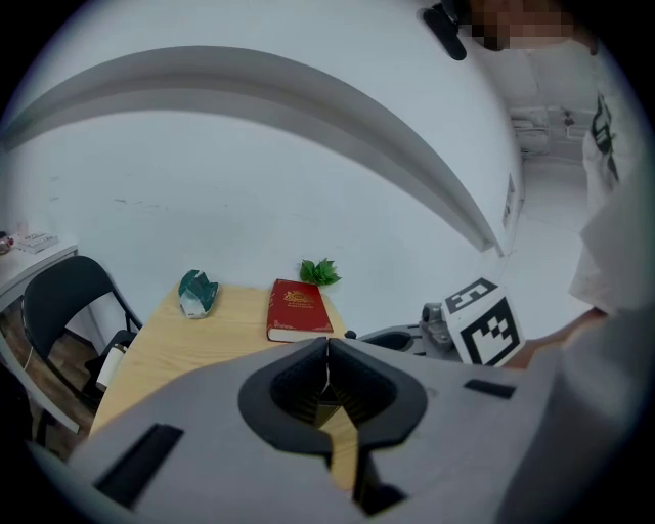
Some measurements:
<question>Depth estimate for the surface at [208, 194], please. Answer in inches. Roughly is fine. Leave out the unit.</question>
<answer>17</answer>
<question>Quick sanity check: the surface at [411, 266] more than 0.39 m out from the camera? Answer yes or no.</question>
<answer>Yes</answer>
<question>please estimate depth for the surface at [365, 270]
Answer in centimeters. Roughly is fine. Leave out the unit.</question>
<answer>76</answer>
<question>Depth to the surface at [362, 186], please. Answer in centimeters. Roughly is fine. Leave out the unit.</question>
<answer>60</answer>
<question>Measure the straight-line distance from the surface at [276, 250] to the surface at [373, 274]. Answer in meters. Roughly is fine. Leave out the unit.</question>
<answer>0.50</answer>
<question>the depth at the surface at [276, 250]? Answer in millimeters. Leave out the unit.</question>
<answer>581</answer>
